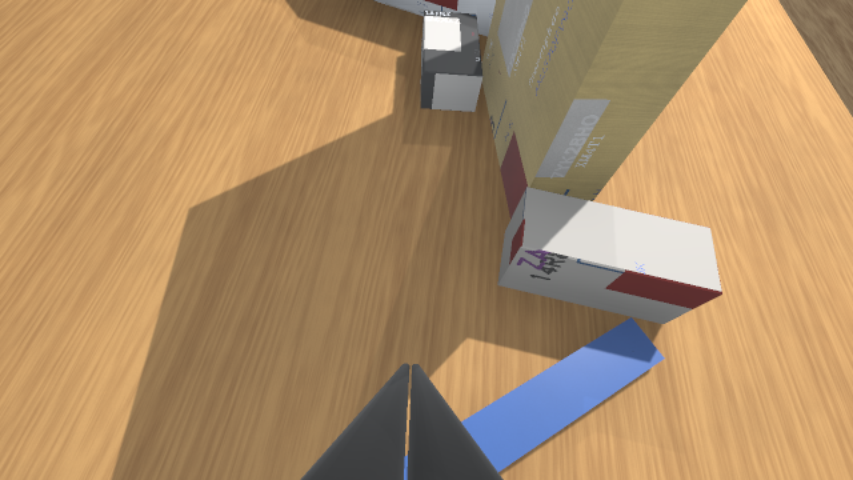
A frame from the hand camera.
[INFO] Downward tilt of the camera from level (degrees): 60 degrees
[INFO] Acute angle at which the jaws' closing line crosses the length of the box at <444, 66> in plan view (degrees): 89 degrees
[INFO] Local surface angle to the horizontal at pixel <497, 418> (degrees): 0 degrees
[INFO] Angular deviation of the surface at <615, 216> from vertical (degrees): 90 degrees
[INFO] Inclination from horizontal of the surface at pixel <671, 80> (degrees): 90 degrees
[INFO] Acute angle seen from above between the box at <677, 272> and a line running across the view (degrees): 13 degrees
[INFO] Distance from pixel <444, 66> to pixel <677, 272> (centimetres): 19 cm
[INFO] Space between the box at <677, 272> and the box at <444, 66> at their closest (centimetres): 10 cm
